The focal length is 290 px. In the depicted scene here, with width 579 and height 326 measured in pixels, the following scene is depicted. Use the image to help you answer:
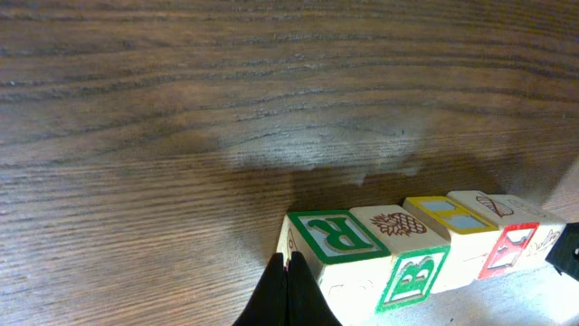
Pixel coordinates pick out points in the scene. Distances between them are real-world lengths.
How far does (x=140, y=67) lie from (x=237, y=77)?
25 mm

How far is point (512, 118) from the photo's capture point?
0.148 meters

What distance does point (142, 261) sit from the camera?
0.320 feet

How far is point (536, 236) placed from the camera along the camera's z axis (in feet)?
0.474

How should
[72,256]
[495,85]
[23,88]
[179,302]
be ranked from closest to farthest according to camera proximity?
1. [23,88]
2. [72,256]
3. [179,302]
4. [495,85]

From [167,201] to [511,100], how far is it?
160mm

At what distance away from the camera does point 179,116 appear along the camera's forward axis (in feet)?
0.274

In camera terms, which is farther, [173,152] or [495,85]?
[495,85]

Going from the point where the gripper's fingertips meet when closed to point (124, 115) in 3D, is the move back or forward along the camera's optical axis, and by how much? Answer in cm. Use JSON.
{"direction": "back", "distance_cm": 1.7}

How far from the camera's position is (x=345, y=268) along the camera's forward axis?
91mm

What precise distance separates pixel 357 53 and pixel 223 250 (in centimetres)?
8.4

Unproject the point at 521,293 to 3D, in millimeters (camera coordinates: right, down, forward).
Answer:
(207, 116, 260)

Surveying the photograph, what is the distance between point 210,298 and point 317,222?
0.053 m

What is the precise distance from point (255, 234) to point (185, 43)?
0.229ft

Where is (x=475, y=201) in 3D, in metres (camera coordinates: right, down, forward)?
(0.093, 0.019, 0.147)

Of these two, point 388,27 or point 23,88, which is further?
point 388,27

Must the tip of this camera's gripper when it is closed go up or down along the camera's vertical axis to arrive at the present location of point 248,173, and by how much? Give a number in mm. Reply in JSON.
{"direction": "up", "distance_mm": 31}

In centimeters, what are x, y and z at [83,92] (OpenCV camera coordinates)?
(-5.1, -1.8, 7.2)

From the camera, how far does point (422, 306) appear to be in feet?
0.630

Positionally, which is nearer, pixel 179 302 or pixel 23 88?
pixel 23 88

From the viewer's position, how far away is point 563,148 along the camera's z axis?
0.597ft

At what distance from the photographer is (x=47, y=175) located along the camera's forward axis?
76mm

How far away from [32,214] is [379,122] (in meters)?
0.114

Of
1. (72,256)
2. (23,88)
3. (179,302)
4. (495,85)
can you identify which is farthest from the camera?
(495,85)

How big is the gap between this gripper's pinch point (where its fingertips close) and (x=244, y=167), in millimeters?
36

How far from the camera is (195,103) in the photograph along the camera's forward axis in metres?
0.084

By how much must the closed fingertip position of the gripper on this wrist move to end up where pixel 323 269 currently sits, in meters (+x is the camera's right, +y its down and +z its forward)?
(0.011, -0.002, -0.007)
